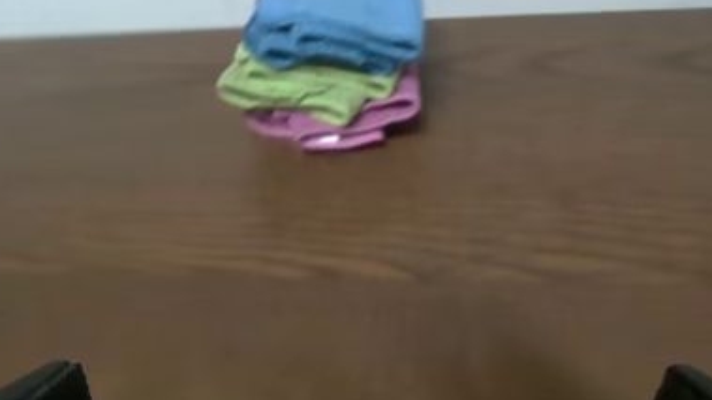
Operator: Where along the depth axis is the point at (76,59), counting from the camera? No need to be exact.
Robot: 65 cm
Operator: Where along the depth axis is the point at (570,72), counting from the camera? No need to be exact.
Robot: 51 cm
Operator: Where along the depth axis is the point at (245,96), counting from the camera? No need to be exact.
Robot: 45 cm
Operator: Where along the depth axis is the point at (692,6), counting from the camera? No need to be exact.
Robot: 60 cm
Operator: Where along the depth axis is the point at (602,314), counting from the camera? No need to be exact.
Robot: 32 cm
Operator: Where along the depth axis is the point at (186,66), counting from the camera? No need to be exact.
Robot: 60 cm
